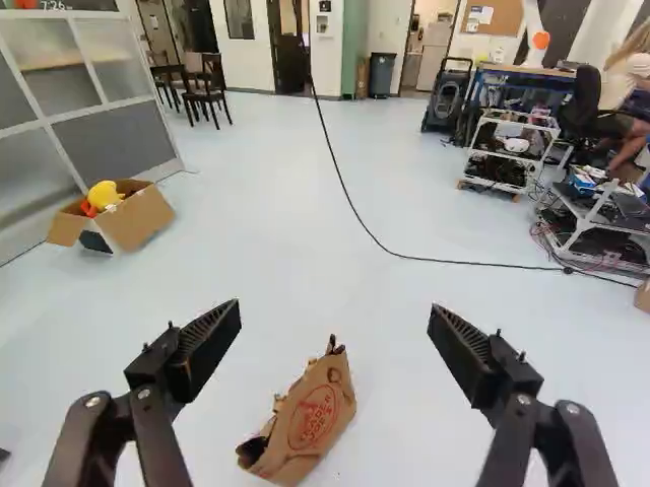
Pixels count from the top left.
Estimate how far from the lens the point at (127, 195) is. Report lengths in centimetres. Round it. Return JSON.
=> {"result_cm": 161}
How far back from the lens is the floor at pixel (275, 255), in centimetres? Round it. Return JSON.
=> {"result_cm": 153}
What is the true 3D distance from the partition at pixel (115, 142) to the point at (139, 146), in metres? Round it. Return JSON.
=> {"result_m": 0.20}
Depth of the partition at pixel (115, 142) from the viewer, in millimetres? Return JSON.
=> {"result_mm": 1835}
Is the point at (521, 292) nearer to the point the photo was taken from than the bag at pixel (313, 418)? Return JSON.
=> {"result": false}
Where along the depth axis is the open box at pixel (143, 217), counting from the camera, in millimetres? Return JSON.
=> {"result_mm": 1515}
